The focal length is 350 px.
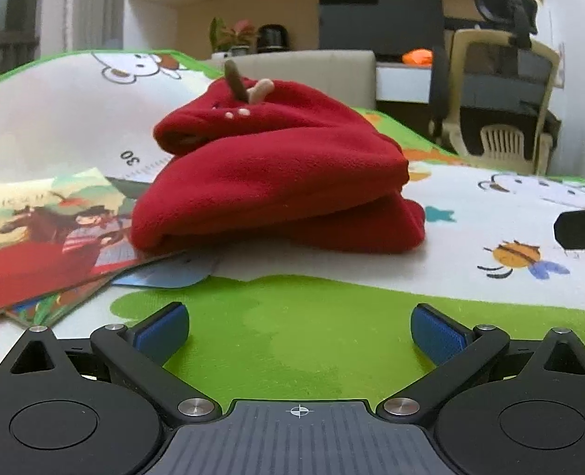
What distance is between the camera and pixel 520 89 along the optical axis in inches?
38.55

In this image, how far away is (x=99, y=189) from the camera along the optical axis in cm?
36.5

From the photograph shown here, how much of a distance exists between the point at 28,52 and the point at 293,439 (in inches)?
113.05

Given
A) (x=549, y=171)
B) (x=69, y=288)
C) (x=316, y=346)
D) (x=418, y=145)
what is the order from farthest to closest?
(x=549, y=171)
(x=418, y=145)
(x=69, y=288)
(x=316, y=346)

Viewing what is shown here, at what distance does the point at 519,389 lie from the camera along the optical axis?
57mm

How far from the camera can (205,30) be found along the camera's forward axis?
2.008 metres

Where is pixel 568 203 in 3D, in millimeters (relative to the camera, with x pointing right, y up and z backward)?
(353, 39, -341)

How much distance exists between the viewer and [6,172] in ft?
1.142

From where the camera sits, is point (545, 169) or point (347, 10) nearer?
point (545, 169)

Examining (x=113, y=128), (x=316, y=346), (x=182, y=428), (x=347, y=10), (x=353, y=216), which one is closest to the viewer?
(x=182, y=428)

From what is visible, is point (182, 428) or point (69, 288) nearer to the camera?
point (182, 428)

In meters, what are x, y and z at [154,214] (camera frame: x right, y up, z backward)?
(-0.082, 0.013, -0.195)

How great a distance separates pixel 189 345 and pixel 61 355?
0.265 feet

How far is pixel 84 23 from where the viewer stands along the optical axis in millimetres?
1965

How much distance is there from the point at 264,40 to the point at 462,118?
1.330 m

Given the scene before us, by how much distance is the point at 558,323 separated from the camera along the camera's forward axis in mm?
149

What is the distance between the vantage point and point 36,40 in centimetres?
171.2

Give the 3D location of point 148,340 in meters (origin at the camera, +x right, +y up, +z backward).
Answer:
(-0.046, -0.034, -0.103)

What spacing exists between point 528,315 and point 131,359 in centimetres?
19.3

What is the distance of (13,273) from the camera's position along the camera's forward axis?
0.186 meters

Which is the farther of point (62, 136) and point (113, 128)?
point (113, 128)

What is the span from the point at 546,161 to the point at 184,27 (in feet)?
7.608

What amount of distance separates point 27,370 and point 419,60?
5.767 feet
